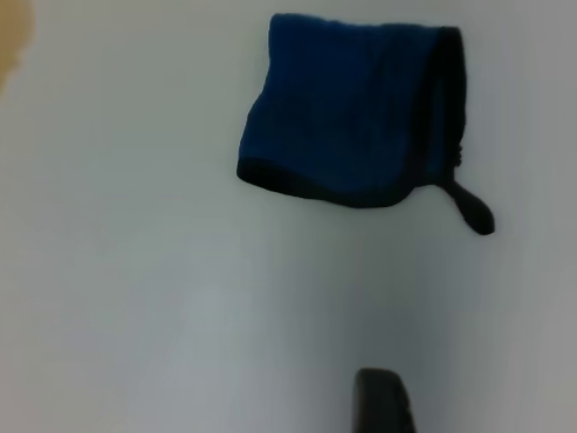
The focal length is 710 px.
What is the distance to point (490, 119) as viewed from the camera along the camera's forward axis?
0.438 m

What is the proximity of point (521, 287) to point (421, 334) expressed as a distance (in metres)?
0.065

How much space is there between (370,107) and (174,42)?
0.412ft

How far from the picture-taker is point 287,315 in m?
0.418

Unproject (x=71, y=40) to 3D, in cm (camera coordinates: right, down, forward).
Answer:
(-13.2, -10.8, 43.3)

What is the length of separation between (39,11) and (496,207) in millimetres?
301

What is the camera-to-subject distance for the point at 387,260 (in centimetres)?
42.4

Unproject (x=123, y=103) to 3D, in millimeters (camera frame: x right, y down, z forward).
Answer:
(-100, -69, 429)

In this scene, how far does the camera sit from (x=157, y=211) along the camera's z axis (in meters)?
0.422

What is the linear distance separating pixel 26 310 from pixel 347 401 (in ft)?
0.637

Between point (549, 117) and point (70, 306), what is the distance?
1.006ft

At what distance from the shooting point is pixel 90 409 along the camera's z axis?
408 millimetres

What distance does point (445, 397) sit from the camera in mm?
416

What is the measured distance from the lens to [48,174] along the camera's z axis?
0.422 metres

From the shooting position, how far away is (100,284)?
0.415 m

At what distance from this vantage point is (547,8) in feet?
1.474

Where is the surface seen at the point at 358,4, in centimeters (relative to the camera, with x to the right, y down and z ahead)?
(4.3, -13.1, 44.4)

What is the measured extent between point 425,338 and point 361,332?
0.123ft
